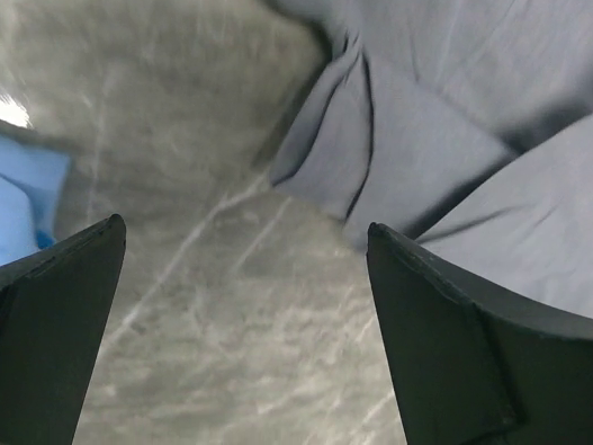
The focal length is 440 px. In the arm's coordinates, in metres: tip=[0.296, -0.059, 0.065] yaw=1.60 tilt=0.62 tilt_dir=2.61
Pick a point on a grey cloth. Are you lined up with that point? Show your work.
Grey cloth: at (469, 17)
Going straight down, the gripper lands at: (204, 173)
Gap right in the picture ≈ 0.124 m
Gap up in the picture ≈ 0.067 m
Picture right, in the arm's axes = (cos(yaw), sin(yaw)) = (cos(1.60), sin(1.60)) = (-0.029, 1.000)
Picture up, in the arm's axes = (-sin(yaw), cos(yaw)) = (-1.000, -0.029)
Move = gap right · picture right + gap up · picture up = 0.124 · (-0.029, 1.000) + 0.067 · (-1.000, -0.029) = (-0.071, 0.122) m
Target = tip + move = (0.296, -0.059) + (-0.071, 0.122) = (0.225, 0.063) m
Distance to move = √((-0.071)² + 0.122²) = 0.141 m
Lined up (within 0.02 m)? 0.141 ≥ 0.02, so no
